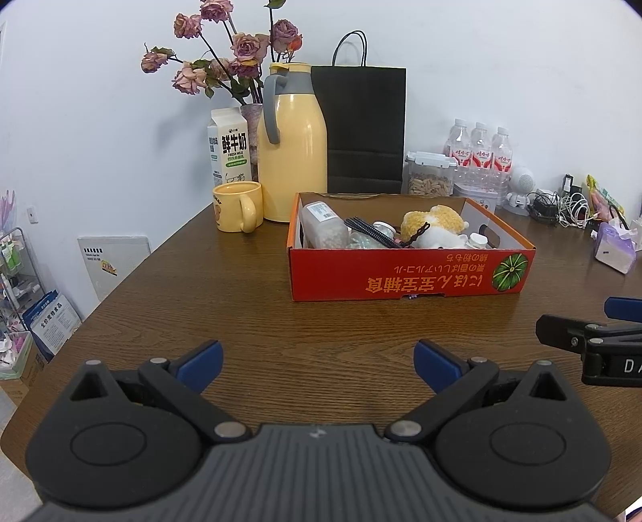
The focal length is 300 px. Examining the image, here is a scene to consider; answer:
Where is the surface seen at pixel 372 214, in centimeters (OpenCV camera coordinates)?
(9.8, -9.8, 53.5)

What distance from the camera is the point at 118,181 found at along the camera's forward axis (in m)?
0.840

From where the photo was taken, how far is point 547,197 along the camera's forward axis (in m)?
0.645

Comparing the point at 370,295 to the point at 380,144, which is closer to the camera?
the point at 370,295

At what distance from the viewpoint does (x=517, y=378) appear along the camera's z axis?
0.079 metres

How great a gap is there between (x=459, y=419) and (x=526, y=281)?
17.38 inches

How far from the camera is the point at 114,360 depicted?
0.258 metres

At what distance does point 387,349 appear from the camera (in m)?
0.285

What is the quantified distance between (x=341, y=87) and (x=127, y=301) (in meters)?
0.588

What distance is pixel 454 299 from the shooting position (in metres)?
0.354

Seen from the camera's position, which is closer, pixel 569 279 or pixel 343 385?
pixel 343 385

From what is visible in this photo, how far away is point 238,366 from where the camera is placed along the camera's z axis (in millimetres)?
267

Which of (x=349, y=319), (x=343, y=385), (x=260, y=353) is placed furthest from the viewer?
(x=349, y=319)

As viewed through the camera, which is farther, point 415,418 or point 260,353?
point 260,353

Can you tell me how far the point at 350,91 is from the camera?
57.6 cm

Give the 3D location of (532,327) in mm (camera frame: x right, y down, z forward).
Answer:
(265, 73, 298)

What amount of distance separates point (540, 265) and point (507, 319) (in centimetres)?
21.7

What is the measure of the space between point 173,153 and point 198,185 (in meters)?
0.131

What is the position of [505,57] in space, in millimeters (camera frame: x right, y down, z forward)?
(505, -571, 539)

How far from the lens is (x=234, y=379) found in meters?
0.253

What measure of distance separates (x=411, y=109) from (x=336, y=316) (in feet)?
1.995

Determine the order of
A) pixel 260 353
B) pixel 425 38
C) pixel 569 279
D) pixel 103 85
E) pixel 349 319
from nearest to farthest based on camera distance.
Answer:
pixel 260 353 < pixel 349 319 < pixel 569 279 < pixel 425 38 < pixel 103 85

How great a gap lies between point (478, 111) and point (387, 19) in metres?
0.337
